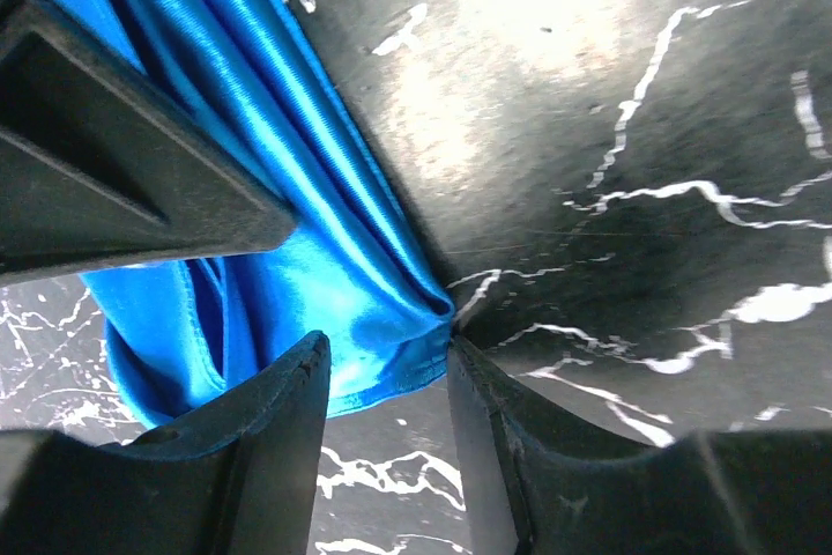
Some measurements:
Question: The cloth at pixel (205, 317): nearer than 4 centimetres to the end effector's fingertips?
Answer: no

